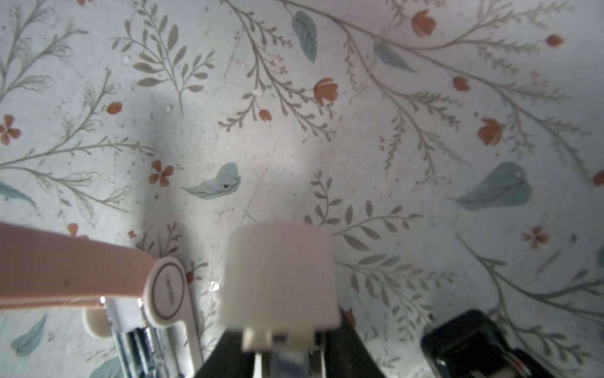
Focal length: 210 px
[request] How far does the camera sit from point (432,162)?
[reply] 9.8 cm.
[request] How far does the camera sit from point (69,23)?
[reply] 10.6 cm.
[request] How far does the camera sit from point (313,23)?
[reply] 10.0 cm.
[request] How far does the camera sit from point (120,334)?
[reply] 8.5 cm.
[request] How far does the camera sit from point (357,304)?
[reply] 10.0 cm.
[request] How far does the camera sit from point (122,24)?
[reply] 10.5 cm.
